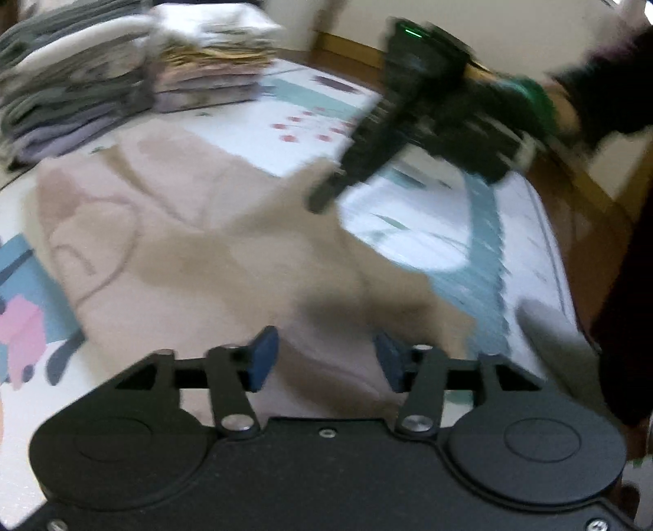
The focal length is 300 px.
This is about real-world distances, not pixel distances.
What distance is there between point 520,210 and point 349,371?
0.548 m

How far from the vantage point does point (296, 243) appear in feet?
0.803

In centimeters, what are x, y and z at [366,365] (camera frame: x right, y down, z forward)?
(2.8, 7.0, 19.9)

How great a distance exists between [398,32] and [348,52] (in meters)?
1.370

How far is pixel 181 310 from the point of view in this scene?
190 mm

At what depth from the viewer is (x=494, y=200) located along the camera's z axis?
1.687 ft

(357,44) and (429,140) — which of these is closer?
(429,140)

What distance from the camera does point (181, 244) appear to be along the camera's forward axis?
0.210 meters

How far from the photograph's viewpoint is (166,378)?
0.242 ft

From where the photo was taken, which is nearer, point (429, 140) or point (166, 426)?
point (166, 426)

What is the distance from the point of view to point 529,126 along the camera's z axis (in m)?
0.209

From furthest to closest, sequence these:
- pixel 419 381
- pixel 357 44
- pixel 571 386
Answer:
pixel 357 44, pixel 571 386, pixel 419 381

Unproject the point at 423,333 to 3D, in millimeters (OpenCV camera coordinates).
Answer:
(74, 54, 220)

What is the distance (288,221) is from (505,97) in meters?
0.218

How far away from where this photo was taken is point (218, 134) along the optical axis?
0.396m

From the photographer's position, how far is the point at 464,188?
0.500 meters

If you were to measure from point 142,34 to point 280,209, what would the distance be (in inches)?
13.51

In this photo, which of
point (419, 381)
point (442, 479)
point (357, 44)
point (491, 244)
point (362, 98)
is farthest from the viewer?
point (357, 44)

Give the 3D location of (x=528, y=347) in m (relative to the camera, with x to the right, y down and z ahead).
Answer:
(0.227, 0.094, 0.278)

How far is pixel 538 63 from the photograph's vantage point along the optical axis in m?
0.910

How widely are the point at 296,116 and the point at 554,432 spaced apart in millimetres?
561

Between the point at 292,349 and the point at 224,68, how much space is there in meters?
0.446

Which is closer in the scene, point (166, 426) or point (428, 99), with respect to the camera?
point (166, 426)
